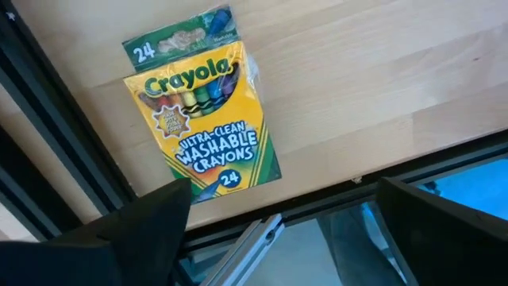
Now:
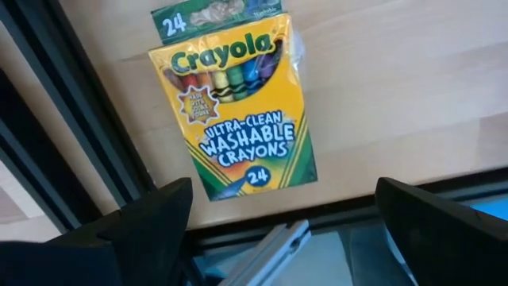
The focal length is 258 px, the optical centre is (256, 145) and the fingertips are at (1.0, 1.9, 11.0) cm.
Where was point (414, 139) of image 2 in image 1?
[362, 134]
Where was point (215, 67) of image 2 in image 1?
[183, 88]
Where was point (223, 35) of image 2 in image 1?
[188, 61]
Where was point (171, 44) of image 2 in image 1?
[143, 72]
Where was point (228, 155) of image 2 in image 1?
[202, 162]
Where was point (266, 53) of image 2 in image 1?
[226, 74]
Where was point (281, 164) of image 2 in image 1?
[249, 166]
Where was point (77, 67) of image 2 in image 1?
[56, 96]
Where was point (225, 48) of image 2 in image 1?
[190, 72]
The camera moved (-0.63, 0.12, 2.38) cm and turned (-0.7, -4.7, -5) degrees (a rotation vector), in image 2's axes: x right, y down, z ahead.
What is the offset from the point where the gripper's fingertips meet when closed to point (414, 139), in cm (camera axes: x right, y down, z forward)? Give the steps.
Match in image 1: (362, 134)
Lens distortion: small
With the camera's turn undone = (362, 134) rotated by (0.7, 4.7, 5) degrees = (388, 141)
Parallax in x = 388 - 414 = -26 px
Pixels from centre = 388 - 256 = 132 px
Depth = (focal length * move right - pixels from centre * move ahead) / parallax = (258 * (-0.63) - 132 * 2.38) / (-26) = (-162.54 - 314.16) / (-26) = -476.7 / (-26) = 18.3 cm
Right of the camera ≈ 11.4 cm
Down from the camera ≈ -0.5 cm
Offset = (right, down, depth) - fingertips = (11.4, -0.5, 18.3) - (1.0, 1.9, 11.0) = (10.4, -2.4, 7.3) cm
If I closed now, would that point be between the fingertips? no
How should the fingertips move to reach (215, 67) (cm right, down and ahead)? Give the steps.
Match in image 1: (183, 88)
Lens distortion: small
With the camera's turn undone = (183, 88) rotated by (0.7, 4.7, 5) degrees = (210, 81)
Parallax in y = 81 - 67 = 14 px
Pixels from centre = 81 - 145 = -64 px
Depth = (focal length * move down - pixels from centre * move ahead) / parallax = (258 * 0.12 - (-64) * 2.38) / 14 = (30.96 - (-152.32)) / 14 = 183.28 / 14 = 13.1 cm
Right of the camera = (x - centre x) * depth / focal length = (215 - 256) * 13.1 / 258 = -2.1 cm
Down from the camera = (y - centre y) * depth / focal length = (67 - 145) * 13.1 / 258 = -4.0 cm
Offset = (right, down, depth) - fingertips = (-2.1, -4.0, 13.1) - (1.0, 1.9, 11.0) = (-3.1, -5.9, 2.1) cm
If I closed now, would that point be between the fingertips? no
